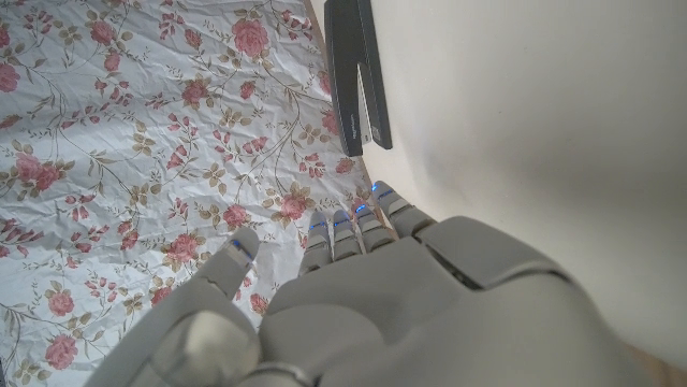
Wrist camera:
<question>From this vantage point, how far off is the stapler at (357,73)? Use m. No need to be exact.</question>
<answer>0.25 metres</answer>
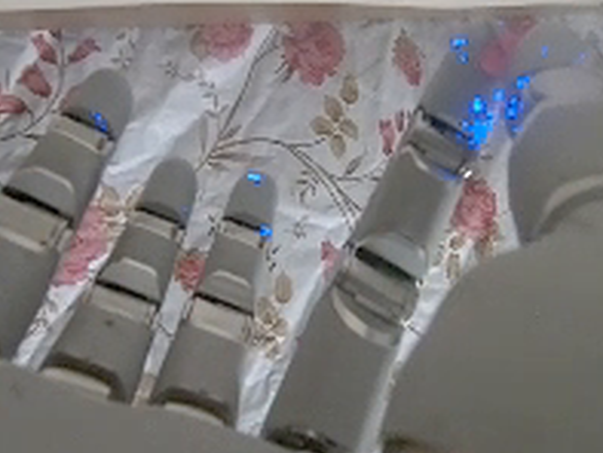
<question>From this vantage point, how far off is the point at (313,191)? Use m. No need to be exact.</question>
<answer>0.63 metres</answer>
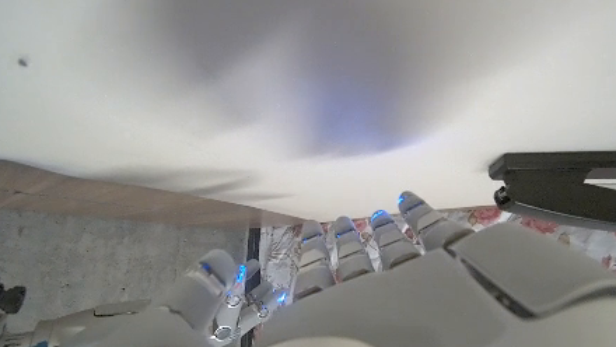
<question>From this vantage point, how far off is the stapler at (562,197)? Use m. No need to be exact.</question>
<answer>0.22 metres</answer>
